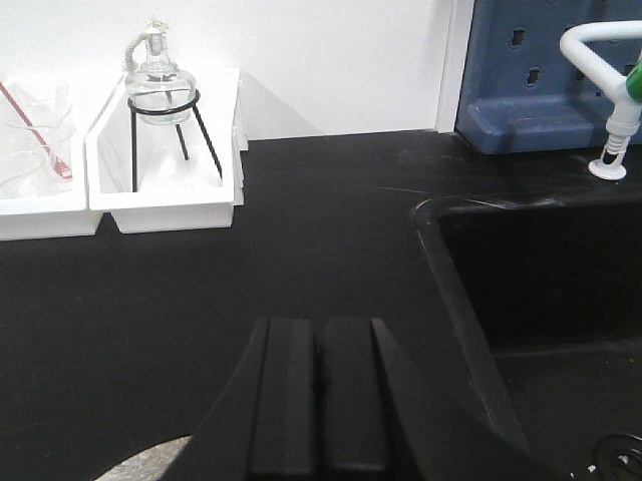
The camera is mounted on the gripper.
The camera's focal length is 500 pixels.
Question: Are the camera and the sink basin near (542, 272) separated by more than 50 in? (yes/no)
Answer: no

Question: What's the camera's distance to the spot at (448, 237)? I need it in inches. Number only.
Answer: 24.1

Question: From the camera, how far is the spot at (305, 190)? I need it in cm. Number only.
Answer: 64.5

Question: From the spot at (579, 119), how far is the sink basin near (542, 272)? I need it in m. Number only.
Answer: 0.209

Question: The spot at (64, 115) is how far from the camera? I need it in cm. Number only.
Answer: 66.7

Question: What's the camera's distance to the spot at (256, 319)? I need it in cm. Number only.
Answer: 47.7

